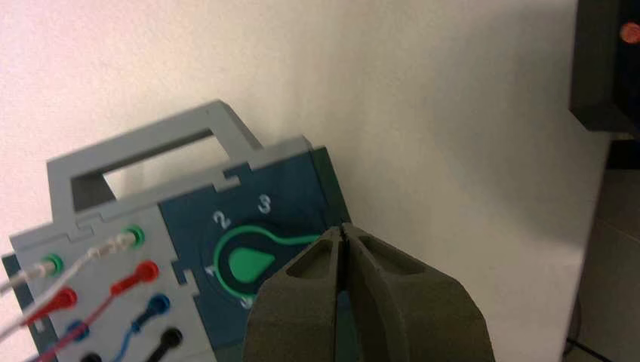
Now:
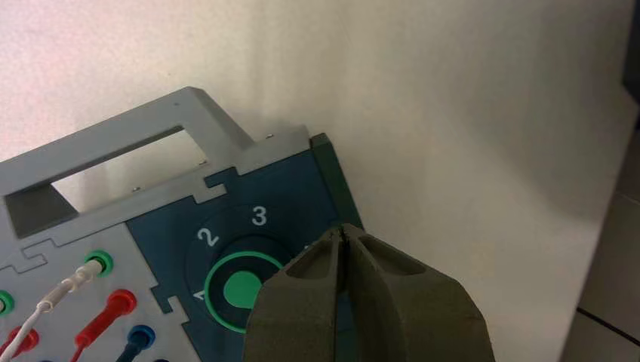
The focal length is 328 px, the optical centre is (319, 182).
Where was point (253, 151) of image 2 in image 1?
[264, 152]
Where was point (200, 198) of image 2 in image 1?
[219, 188]
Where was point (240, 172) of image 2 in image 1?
[252, 167]
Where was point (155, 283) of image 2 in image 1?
[176, 257]
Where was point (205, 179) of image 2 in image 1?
[224, 172]
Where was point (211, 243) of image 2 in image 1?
[224, 225]
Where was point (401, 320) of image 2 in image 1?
on the gripper
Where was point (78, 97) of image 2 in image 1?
[130, 115]
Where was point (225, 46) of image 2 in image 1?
[249, 78]
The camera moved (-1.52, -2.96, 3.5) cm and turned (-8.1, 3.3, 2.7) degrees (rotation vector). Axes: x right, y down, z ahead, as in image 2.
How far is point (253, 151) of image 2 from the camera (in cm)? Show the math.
Same point in image 1: (264, 152)
Lens distortion: small
Corrected for the turn = (264, 152) rotated by (8.1, -3.3, -2.7) degrees = (240, 107)
Disparity in y = 107 - 151 = -44 px
Pixels from centre = 107 - 182 = -75 px
Depth = (focal length · move down - pixels from centre · move ahead) / disparity = (328 · (-2.96) - (-75) · 3.5) / (-44) = (-970.88 - (-262.5)) / (-44) = -708.38 / (-44) = 16.1 cm
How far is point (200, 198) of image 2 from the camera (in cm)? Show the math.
Same point in image 1: (219, 188)
Lens distortion: small
Corrected for the turn = (219, 188) rotated by (8.1, -3.3, -2.7) degrees = (197, 146)
Disparity in y = 146 - 198 = -52 px
Pixels from centre = 146 - 182 = -36 px
Depth = (focal length · move down - pixels from centre · move ahead) / disparity = (328 · (-2.96) - (-36) · 3.5) / (-52) = (-970.88 - (-126)) / (-52) = -844.88 / (-52) = 16.2 cm
